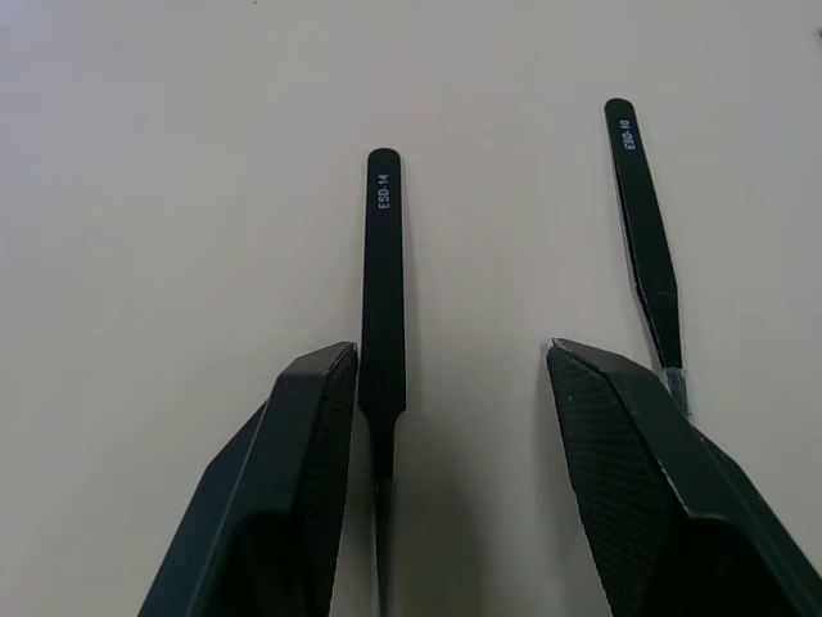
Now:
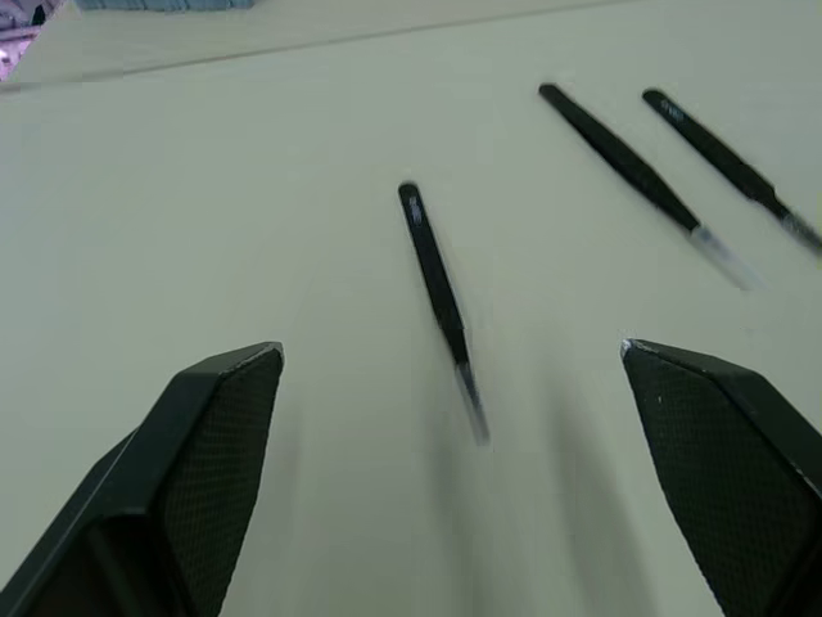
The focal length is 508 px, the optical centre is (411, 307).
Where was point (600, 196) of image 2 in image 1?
out of view
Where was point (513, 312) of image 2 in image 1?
[757, 301]
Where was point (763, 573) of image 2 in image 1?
on the gripper
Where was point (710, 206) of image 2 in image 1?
out of view
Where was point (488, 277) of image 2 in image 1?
[725, 241]
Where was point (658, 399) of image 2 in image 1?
on the gripper
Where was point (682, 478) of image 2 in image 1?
on the gripper
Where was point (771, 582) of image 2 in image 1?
on the gripper
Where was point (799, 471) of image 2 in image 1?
on the gripper
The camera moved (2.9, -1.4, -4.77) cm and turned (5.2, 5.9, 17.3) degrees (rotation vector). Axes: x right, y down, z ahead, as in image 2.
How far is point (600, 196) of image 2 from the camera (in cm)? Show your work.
In image 1: out of view, so can't triangulate
Estimated depth ≈ 19.2 cm
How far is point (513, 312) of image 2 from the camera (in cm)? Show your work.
In image 1: (757, 301)
Lens distortion: small
Without the rotation = (757, 301) rotated by (-5.2, -5.9, -17.3) degrees = (675, 257)
Shift in x = 675 - 513 = 162 px
Pixels from centre = 675 - 411 = 264 px
Depth = (focal length · move right - pixels from centre · move ahead) / shift = (508 · 2.9 - 264 · (-4.77)) / 162 = (1473.2 - (-1259.28)) / 162 = 2732.48 / 162 = 16.9 cm
